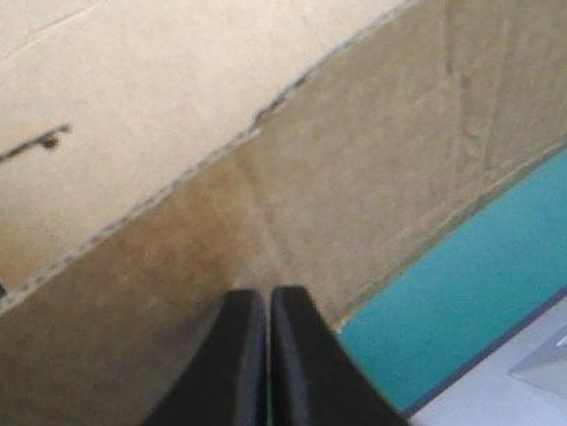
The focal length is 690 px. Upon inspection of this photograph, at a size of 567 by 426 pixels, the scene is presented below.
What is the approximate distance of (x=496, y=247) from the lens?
0.627 feet

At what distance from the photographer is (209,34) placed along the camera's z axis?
180 millimetres

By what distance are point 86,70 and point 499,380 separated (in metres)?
0.42

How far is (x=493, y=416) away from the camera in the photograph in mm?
486

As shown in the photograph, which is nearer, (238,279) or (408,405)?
(238,279)

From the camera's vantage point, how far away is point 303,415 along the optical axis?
8.1cm

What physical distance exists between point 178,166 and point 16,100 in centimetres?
4.4

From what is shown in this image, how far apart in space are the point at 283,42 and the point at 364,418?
12.5 centimetres

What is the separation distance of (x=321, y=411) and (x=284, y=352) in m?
0.01

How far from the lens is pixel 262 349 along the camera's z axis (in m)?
0.10

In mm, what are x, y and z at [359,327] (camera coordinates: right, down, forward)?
(20, 30, 187)

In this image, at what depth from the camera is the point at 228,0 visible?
0.18 m

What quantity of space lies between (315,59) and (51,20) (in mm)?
70

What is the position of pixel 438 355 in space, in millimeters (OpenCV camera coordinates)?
(41, 37, 189)

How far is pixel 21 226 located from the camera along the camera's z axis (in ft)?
0.57

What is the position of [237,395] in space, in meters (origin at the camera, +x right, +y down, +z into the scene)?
(-0.006, 0.022, 0.085)

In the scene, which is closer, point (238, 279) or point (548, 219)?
point (238, 279)

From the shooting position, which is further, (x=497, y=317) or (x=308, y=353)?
(x=497, y=317)

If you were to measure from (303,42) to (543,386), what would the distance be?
0.38 meters

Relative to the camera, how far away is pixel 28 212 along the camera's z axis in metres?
0.17

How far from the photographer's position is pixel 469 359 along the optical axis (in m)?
0.19
